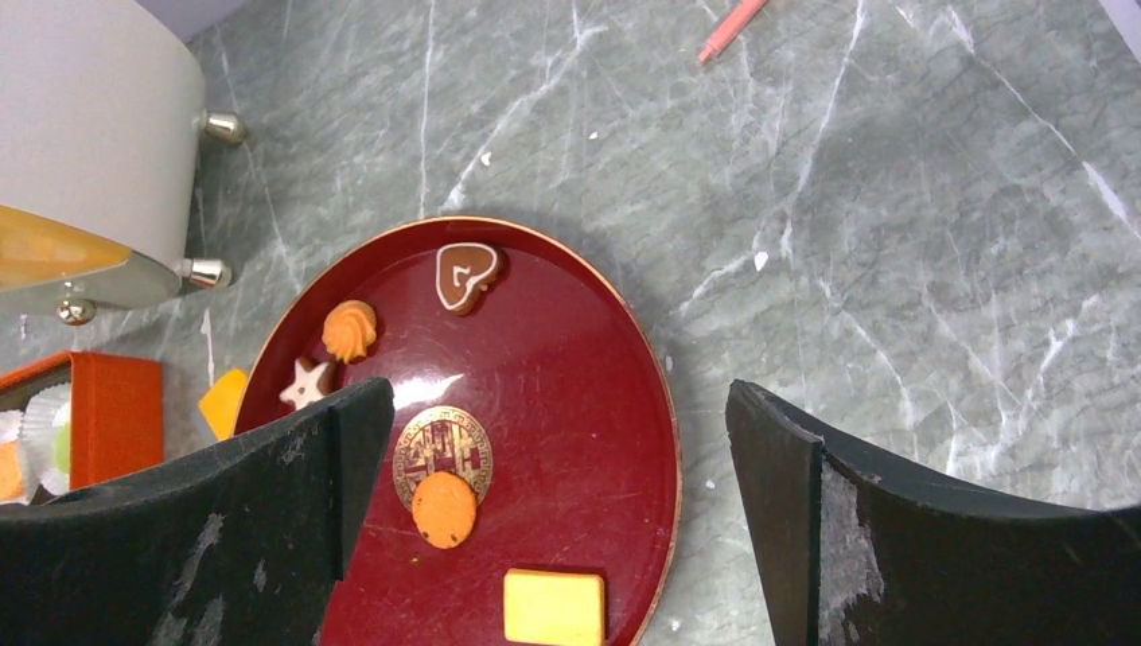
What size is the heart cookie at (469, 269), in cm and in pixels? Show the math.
Actual span ≈ 4.4 cm
Edges: (469, 242), (469, 311)
Span in the image = 311 − 242 = 69 px
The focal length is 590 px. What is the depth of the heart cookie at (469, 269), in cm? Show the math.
Distance = focal length × actual span / span in the image = 590 × 4.4 / 69 = 37.6 cm
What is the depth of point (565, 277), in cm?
35.3
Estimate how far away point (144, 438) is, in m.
0.432
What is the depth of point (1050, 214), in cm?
27.7
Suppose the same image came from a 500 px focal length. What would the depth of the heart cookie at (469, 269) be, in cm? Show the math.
Distance = focal length × actual span / span in the image = 500 × 4.4 / 69 = 31.9 cm
